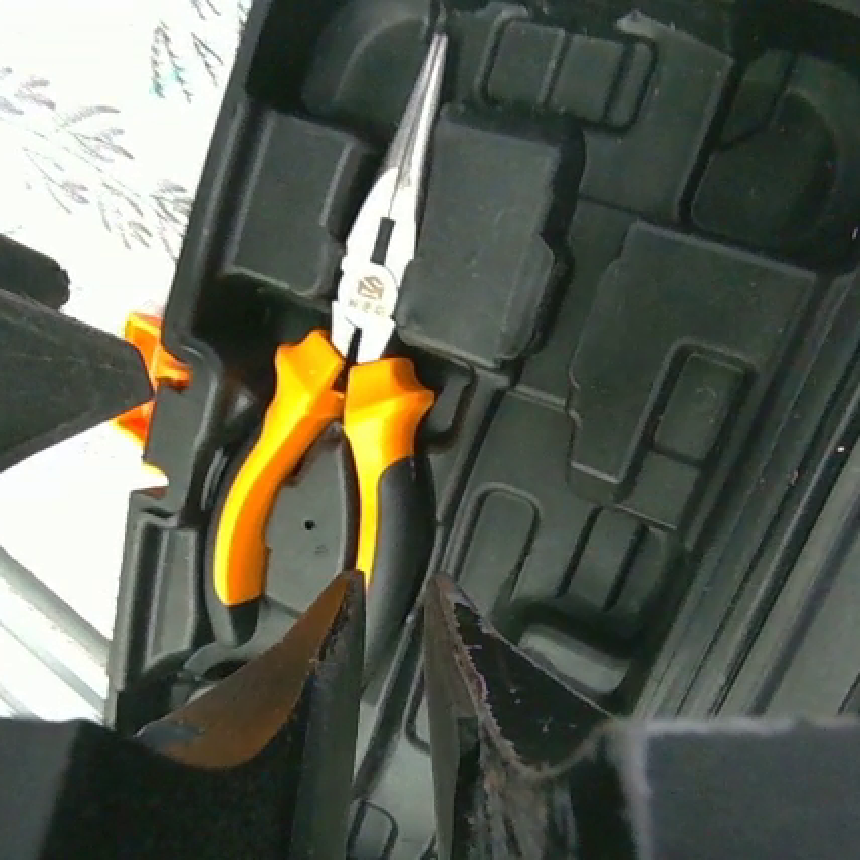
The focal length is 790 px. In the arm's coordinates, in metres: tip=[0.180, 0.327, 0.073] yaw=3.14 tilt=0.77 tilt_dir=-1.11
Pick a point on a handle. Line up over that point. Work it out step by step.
Handle: pixel (306, 402)
Where the gripper would land: (489, 521)
Offset right in the picture: about -0.040 m
Offset up in the picture: about 0.031 m
Picture right, in the arm's axes = (cos(yaw), sin(yaw)) = (cos(3.14), sin(3.14)) = (-1.000, 0.002)
Picture up, in the arm's axes = (-sin(yaw), cos(yaw)) = (-0.002, -1.000)
Move = offset right * picture right + offset up * picture up = -0.040 * (-1.000, 0.002) + 0.031 * (-0.002, -1.000) = (0.040, -0.031) m
Goal = tip + move = (0.180, 0.327) + (0.040, -0.031) = (0.220, 0.296) m
Distance to move = sqrt(0.040^2 + (-0.031)^2) = 0.051 m
Lined up already (within 0.02 m)? 0.051 >= 0.02, so no
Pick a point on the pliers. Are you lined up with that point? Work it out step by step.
Pliers: pixel (382, 402)
Where the gripper would land: (489, 521)
Offset right in the picture: about -0.021 m
Offset up in the picture: about 0.032 m
Picture right, in the arm's axes = (cos(yaw), sin(yaw)) = (cos(3.14), sin(3.14)) = (-1.000, 0.002)
Picture up, in the arm's axes = (-sin(yaw), cos(yaw)) = (-0.002, -1.000)
Move = offset right * picture right + offset up * picture up = -0.021 * (-1.000, 0.002) + 0.032 * (-0.002, -1.000) = (0.021, -0.032) m
Goal = tip + move = (0.180, 0.327) + (0.021, -0.032) = (0.201, 0.295) m
Distance to move = sqrt(0.021^2 + (-0.032)^2) = 0.038 m
Lined up (within 0.02 m)? 0.038 >= 0.02, so no
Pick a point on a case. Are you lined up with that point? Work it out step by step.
Case: pixel (722, 350)
Where the gripper would land: (489, 521)
Offset right in the picture: about 0.053 m
Offset up in the picture: about 0.044 m
Picture right, in the arm's axes = (cos(yaw), sin(yaw)) = (cos(3.14), sin(3.14)) = (-1.000, 0.002)
Picture up, in the arm's axes = (-sin(yaw), cos(yaw)) = (-0.002, -1.000)
Move = offset right * picture right + offset up * picture up = 0.053 * (-1.000, 0.002) + 0.044 * (-0.002, -1.000) = (-0.053, -0.044) m
Goal = tip + move = (0.180, 0.327) + (-0.053, -0.044) = (0.127, 0.283) m
Distance to move = sqrt((-0.053)^2 + (-0.044)^2) = 0.069 m
Lined up (within 0.02 m)? 0.069 >= 0.02, so no
